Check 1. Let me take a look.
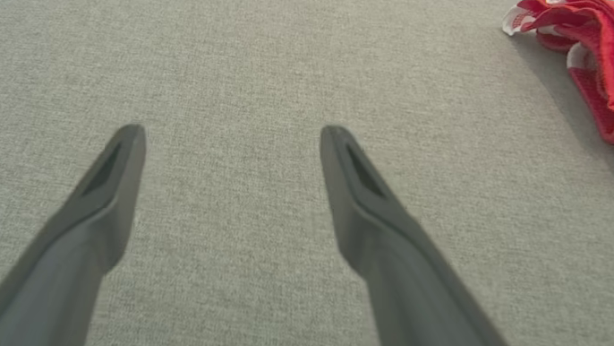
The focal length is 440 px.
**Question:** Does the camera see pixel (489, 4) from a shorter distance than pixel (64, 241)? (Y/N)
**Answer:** N

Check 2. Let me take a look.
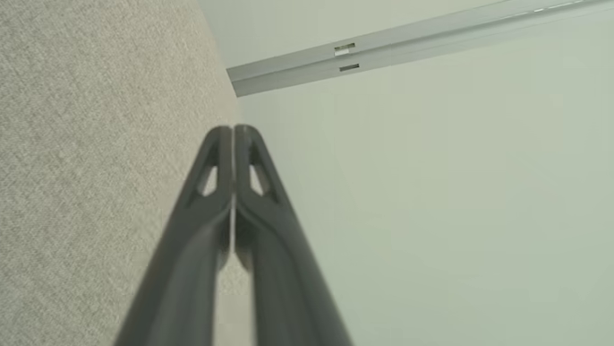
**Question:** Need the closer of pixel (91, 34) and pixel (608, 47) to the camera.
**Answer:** Pixel (91, 34)

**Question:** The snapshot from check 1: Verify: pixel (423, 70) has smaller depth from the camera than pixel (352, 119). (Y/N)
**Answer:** N

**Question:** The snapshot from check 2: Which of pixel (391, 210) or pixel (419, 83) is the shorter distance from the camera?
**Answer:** Pixel (419, 83)

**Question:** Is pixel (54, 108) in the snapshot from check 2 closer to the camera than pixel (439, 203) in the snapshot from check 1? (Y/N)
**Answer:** Y

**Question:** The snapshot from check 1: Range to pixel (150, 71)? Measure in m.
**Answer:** Approx. 0.229 m

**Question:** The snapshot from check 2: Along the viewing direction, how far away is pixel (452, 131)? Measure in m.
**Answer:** Approx. 0.834 m

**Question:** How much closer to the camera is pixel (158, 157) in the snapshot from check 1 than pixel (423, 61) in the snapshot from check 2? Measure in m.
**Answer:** 0.550 m

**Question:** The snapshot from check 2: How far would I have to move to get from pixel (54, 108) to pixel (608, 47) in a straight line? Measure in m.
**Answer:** Approx. 0.796 m

